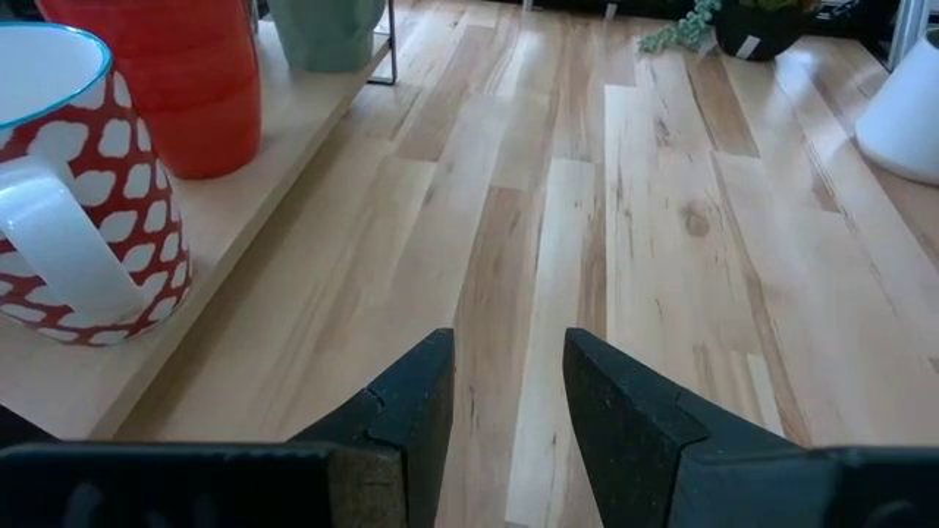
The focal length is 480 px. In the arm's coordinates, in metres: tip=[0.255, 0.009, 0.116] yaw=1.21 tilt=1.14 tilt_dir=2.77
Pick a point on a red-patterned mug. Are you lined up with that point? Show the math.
Red-patterned mug: pixel (96, 266)
Going straight down, the gripper lands: below the image
Offset right in the image ~ -0.125 m
Offset up in the image ~ 0.038 m
Image right, in the arm's axes = (cos(yaw), sin(yaw)) = (cos(1.21), sin(1.21)) = (0.353, 0.936)
Image up, in the arm's axes = (-sin(yaw), cos(yaw)) = (-0.936, 0.353)
Move = offset right * image right + offset up * image up = -0.125 * (0.353, 0.936) + 0.038 * (-0.936, 0.353) = (-0.080, -0.104) m
Goal = tip + move = (0.255, 0.009) + (-0.080, -0.104) = (0.175, -0.095) m
Length of the move = sqrt((-0.080)**2 + (-0.104)**2) = 0.131 m
Lined up (within 0.02 m)? 0.131 >= 0.02, so no
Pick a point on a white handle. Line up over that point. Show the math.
White handle: pixel (47, 226)
Going straight down, the gripper lands: below the image
Offset right in the image ~ -0.128 m
Offset up in the image ~ 0.037 m
Image right, in the arm's axes = (cos(yaw), sin(yaw)) = (cos(1.21), sin(1.21)) = (0.353, 0.936)
Image up, in the arm's axes = (-sin(yaw), cos(yaw)) = (-0.936, 0.353)
Move = offset right * image right + offset up * image up = -0.128 * (0.353, 0.936) + 0.037 * (-0.936, 0.353) = (-0.080, -0.107) m
Goal = tip + move = (0.255, 0.009) + (-0.080, -0.107) = (0.175, -0.098) m
Length of the move = sqrt((-0.080)**2 + (-0.107)**2) = 0.134 m
Lined up already (within 0.02 m)? 0.134 >= 0.02, so no
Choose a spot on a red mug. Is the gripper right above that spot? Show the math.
Red mug: pixel (181, 41)
Going straight down, the gripper lands: below the image
Offset right in the image ~ -0.151 m
Offset up in the image ~ 0.174 m
Image right, in the arm's axes = (cos(yaw), sin(yaw)) = (cos(1.21), sin(1.21)) = (0.353, 0.936)
Image up, in the arm's axes = (-sin(yaw), cos(yaw)) = (-0.936, 0.353)
Move = offset right * image right + offset up * image up = -0.151 * (0.353, 0.936) + 0.174 * (-0.936, 0.353) = (-0.216, -0.080) m
Goal = tip + move = (0.255, 0.009) + (-0.216, -0.080) = (0.039, -0.071) m
Length of the move = sqrt((-0.216)**2 + (-0.080)**2) = 0.230 m
Lined up (within 0.02 m)? 0.230 >= 0.02, so no
